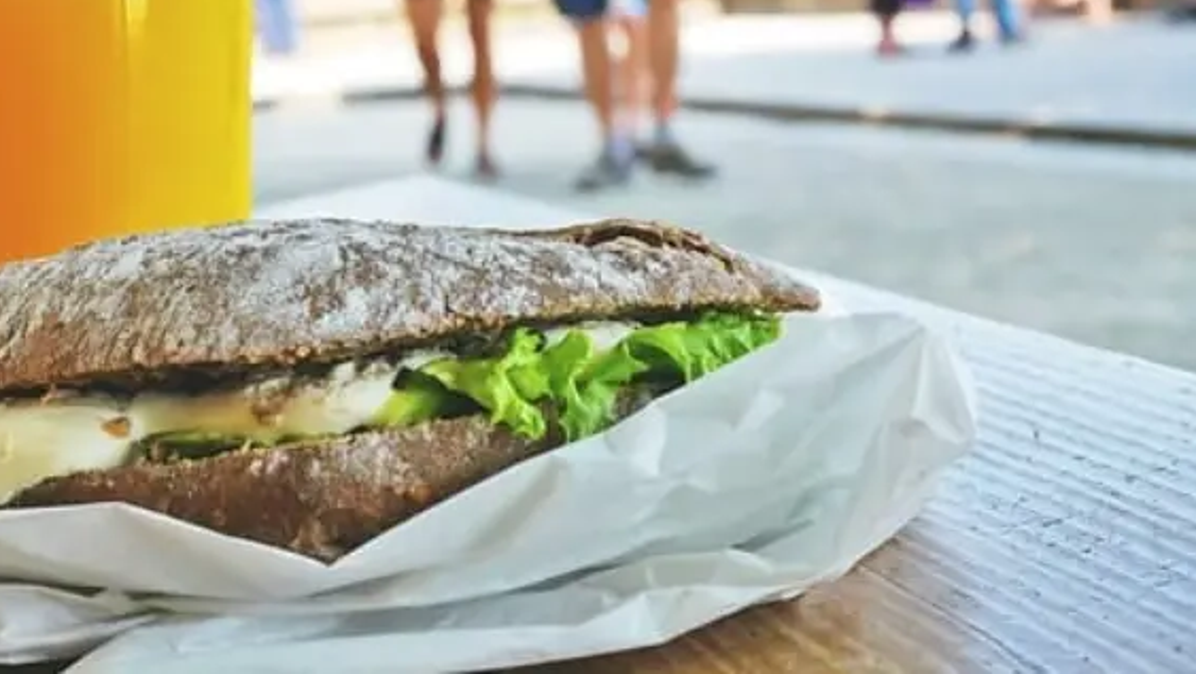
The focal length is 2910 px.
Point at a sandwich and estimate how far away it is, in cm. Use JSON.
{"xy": [268, 373], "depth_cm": 55.7}
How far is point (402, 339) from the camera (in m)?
0.559
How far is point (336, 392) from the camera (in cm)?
55.7
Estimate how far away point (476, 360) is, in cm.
56.9
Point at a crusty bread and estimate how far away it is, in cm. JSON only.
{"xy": [258, 305], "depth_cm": 55.3}
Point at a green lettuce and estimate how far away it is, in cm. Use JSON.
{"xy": [572, 373], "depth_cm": 57.5}
